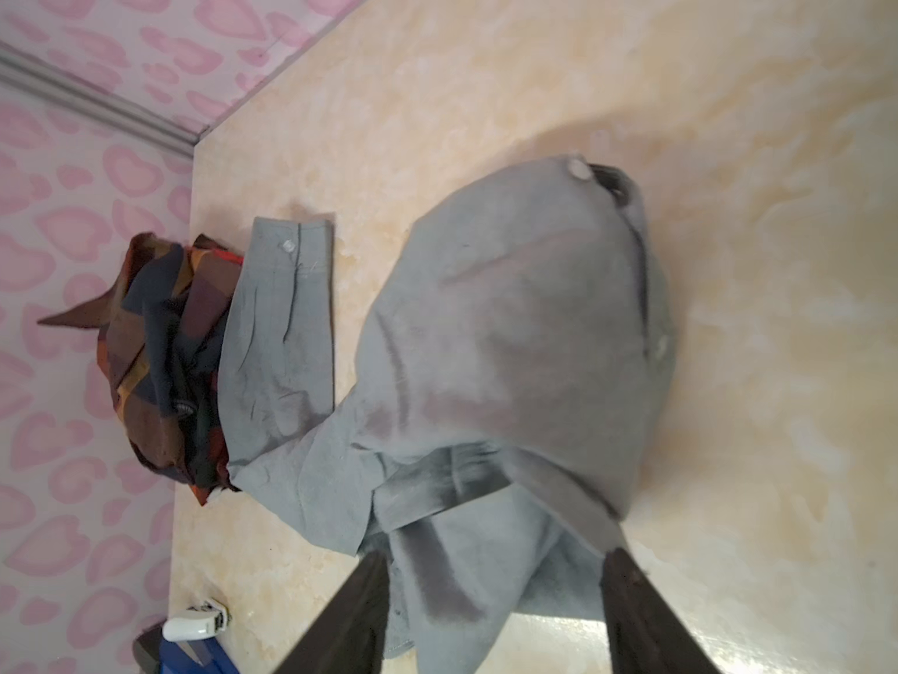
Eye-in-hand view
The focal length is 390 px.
Question: Suppose the picture were reflected as in a mirror. Where would the button near <581, 170> sit relative to the gripper, right or left?
1: left 2: right
Answer: 1: left

Question: When the plaid shirt near <158, 318> is dragged toward the photo's centre, which side of it trails, left or right?
1: right 2: left
Answer: 2: left

Question: Would the centre of the photo get closer to the plaid shirt near <158, 318> if the plaid shirt near <158, 318> were nudged slightly rightward?
1: no 2: yes
Answer: 2: yes

